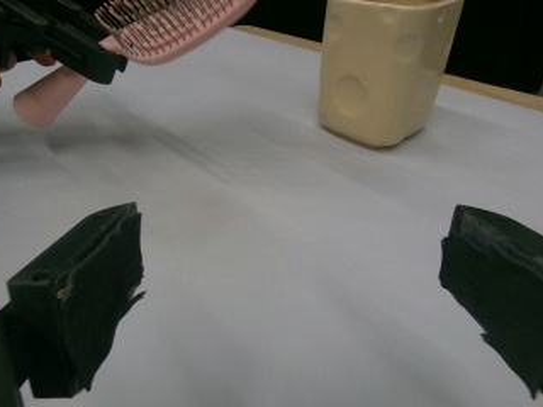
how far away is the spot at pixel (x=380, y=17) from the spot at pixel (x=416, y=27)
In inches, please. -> 1.0 in
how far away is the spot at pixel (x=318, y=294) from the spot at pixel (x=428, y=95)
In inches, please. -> 7.8 in
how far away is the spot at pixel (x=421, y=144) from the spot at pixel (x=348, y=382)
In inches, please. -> 9.0 in
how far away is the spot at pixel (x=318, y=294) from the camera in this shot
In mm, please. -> 198 mm
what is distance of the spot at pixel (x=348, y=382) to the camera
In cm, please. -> 16.1 cm
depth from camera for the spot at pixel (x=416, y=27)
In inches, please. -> 9.8 in
